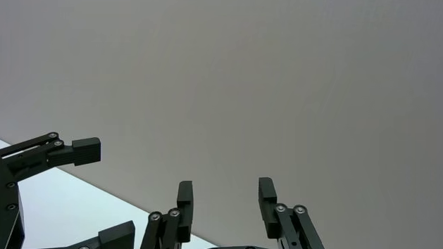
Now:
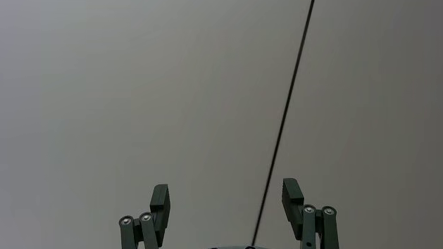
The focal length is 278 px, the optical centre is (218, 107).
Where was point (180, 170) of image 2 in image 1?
[440, 100]
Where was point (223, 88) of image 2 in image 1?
out of view
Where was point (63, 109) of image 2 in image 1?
[243, 18]
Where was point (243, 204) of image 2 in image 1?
out of view
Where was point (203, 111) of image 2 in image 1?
out of view
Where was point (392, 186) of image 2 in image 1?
out of view
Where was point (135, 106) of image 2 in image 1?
[363, 2]
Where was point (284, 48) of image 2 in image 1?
out of view
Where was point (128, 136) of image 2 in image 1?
[347, 49]
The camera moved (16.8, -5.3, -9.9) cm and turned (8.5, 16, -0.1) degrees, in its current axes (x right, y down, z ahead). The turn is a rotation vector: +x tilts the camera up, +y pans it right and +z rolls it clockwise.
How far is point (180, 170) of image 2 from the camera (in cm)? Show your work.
Match in image 1: (440, 100)
Lens distortion: small
With the camera's turn undone = (440, 100) rotated by (-8.5, -16, 0.1) degrees = (335, 140)
Parallax in x = 335 - 180 = 155 px
Pixels from centre = 335 - 218 = 117 px
Depth = (focal length · move right - pixels from centre · move ahead) / parallax = (278 · 16.8 - 117 · (-9.9)) / 155 = (4670.4 - (-1158.3)) / 155 = 5828.7 / 155 = 37.6 cm
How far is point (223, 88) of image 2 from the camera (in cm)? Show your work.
Match in image 1: out of view, so can't triangulate
Depth by eye ≈ 35.6 cm
